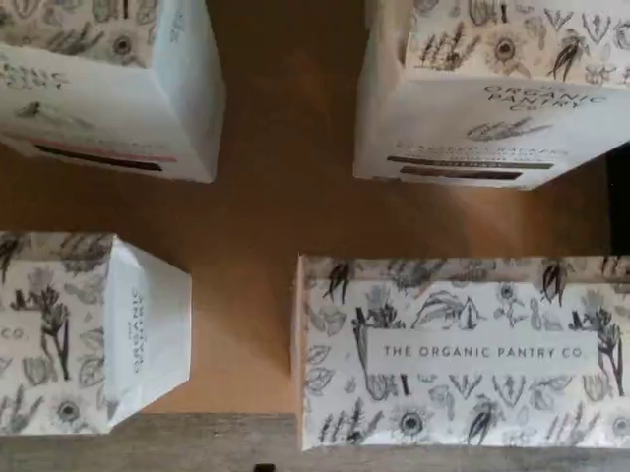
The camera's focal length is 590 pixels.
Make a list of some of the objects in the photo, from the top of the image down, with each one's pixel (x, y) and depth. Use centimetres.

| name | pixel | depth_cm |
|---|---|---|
| white patterned box | [133, 86] | 22.8 |
| white patterned box | [521, 93] | 24.0 |
| white patterned box | [94, 329] | 18.8 |
| white patterned box | [528, 352] | 19.7 |

